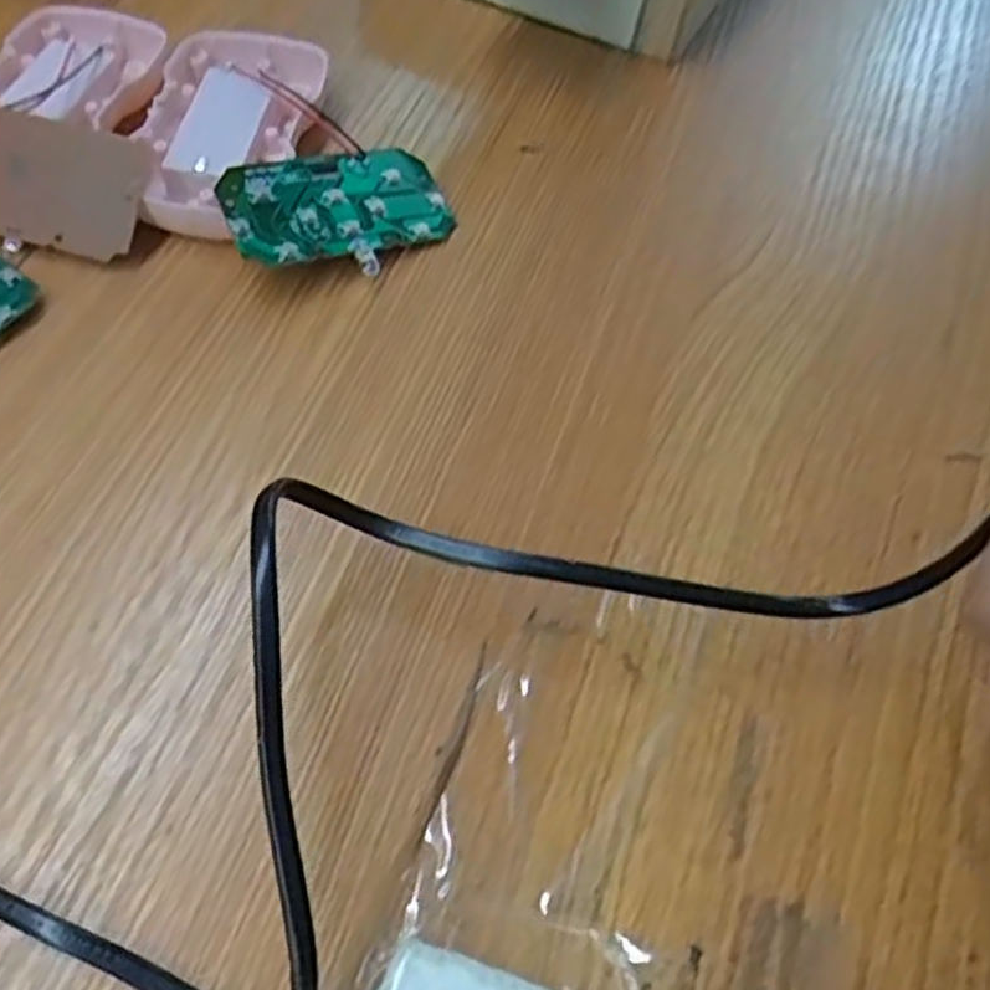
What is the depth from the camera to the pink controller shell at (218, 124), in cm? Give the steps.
Edges: (268, 33), (174, 234)
Physical span parallel to the image plane ≈ 7.5 cm
Apparent span = √((268 - 174)² + (234 - 33)²) = 222 px
Focal length ≈ 990 px
Depth = focal length · physical span / apparent span = 990 · 7.5 / 222 = 33.4 cm
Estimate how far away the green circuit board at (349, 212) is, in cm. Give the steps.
Edges: (228, 229), (447, 202)
Physical span parallel to the image plane ≈ 6.9 cm
Apparent span = √((447 - 228)² + (229 - 202)²) = 221 px
Depth = focal length · physical span / apparent span = 990 · 6.9 / 221 = 30.9 cm
